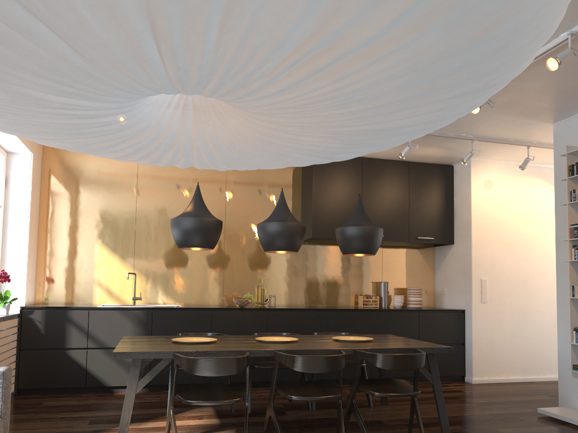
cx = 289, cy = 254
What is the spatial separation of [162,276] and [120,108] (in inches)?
204

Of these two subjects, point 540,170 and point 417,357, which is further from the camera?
point 540,170

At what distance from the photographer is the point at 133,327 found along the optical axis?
5233mm

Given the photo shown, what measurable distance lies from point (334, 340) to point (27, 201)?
3.55 meters

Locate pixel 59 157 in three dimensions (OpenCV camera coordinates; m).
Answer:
(-2.67, -1.13, 5.81)

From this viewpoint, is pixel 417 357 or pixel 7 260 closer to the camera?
pixel 417 357

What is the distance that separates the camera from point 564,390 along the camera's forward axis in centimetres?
470

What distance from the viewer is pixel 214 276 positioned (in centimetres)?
618

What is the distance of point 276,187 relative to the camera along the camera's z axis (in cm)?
646

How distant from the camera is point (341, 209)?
20.2ft

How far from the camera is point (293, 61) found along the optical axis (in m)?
0.76

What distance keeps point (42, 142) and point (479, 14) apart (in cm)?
108

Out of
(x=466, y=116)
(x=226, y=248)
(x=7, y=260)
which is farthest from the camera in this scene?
(x=226, y=248)

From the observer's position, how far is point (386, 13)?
2.24 ft

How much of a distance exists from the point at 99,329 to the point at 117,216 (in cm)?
146

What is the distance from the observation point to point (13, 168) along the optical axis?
525 centimetres

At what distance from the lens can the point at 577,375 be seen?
14.3 ft

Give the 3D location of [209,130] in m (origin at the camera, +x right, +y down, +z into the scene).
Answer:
(-0.19, -0.29, 1.18)

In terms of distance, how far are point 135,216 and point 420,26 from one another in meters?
5.64

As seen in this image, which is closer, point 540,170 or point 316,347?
point 316,347

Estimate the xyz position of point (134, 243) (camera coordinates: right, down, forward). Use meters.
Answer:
(-1.85, -0.13, 5.97)

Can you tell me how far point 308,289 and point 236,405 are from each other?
216 centimetres

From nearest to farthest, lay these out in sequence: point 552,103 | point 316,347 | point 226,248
point 316,347, point 552,103, point 226,248
